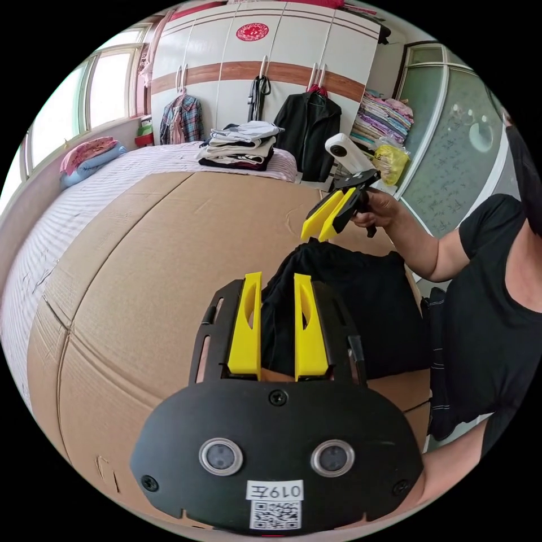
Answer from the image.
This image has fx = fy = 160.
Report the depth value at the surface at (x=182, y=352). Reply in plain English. The photo places the surface at (x=182, y=352) at a depth of 18.6 cm.
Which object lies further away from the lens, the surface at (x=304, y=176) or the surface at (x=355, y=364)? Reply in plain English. In this photo, of the surface at (x=304, y=176) and the surface at (x=355, y=364), the more distant one is the surface at (x=304, y=176).
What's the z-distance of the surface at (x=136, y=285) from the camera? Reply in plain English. From the look of it, the surface at (x=136, y=285) is 23.0 cm from the camera.
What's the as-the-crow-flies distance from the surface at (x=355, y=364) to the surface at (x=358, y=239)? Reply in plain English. As the crow flies, the surface at (x=355, y=364) to the surface at (x=358, y=239) is 41.0 cm.
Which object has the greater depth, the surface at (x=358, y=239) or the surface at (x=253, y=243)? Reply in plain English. Between the surface at (x=358, y=239) and the surface at (x=253, y=243), the one lying at greater depth is the surface at (x=358, y=239).
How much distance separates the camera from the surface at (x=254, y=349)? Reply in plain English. The camera sees the surface at (x=254, y=349) at a depth of 6.9 cm.
